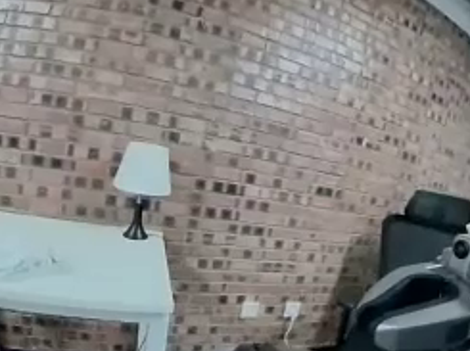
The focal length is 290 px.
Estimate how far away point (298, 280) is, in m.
1.484
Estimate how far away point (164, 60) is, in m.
1.052
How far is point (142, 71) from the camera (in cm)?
103.8
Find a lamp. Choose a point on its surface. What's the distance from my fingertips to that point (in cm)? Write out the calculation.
Where the fingertips would meet: at (267, 338), depth: about 11.0 cm
Lamp: at (141, 175), depth: about 96.7 cm
Ahead = object depth - fingertip depth = 96.7 - 11.0 = 85.7 cm
Right of the fingertips: about -37.9 cm
Down from the fingertips: about -15.9 cm
Total distance = sqrt(ahead^2 + right^2 + down^2) = sqrt(85.7^2 + (-37.9)^2 + (-15.9)^2) = 95.0 cm
